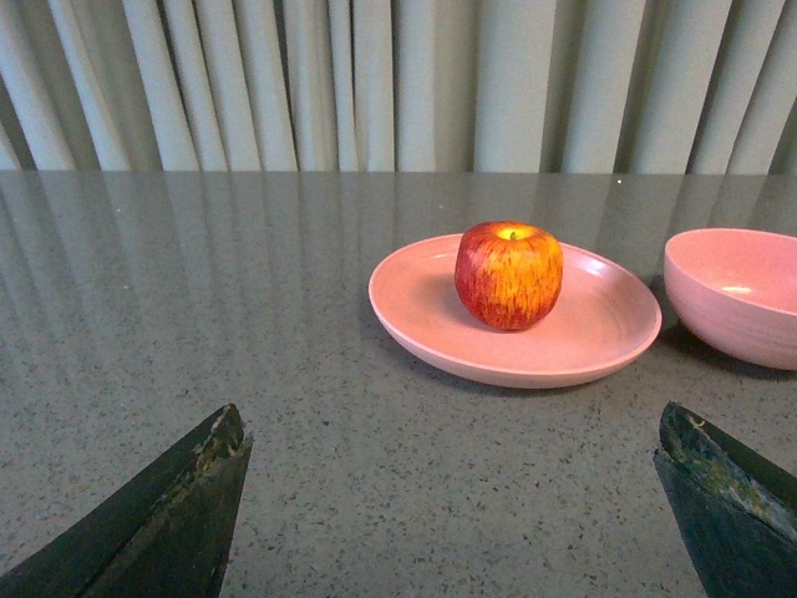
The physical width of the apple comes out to 6.8 centimetres.
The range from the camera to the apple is 30.2 centimetres.
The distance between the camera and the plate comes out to 34.3 centimetres.
